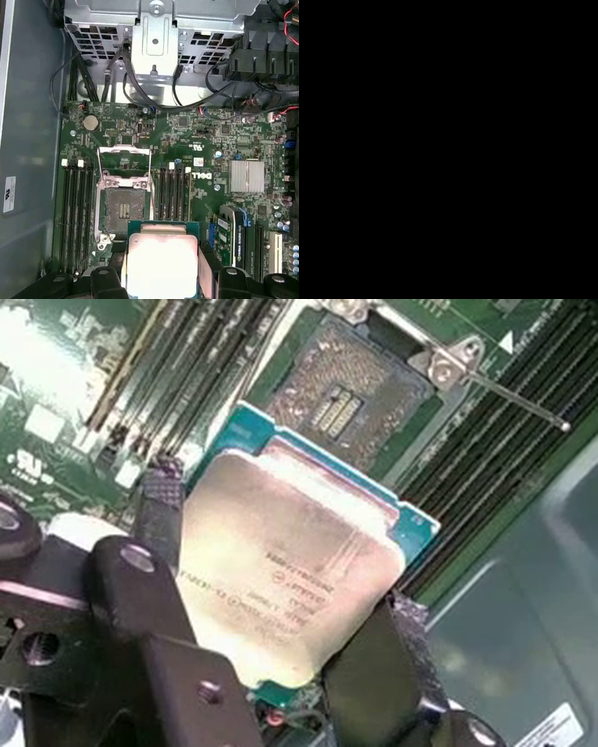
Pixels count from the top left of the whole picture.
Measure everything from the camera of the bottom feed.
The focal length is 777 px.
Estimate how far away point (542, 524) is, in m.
0.310
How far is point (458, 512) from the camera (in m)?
0.321
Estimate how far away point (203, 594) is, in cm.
14.7
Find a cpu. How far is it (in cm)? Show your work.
Pixel: (304, 552)
Opposite edges: (184, 501), (365, 618)
Size in the image = sqrt((365 - 184)^2 + (618 - 501)^2) = 216 px
Actual size: about 4.2 cm
Depth = focal length * actual size / size in the image = 777 * 4.2 / 216 = 15.1 cm
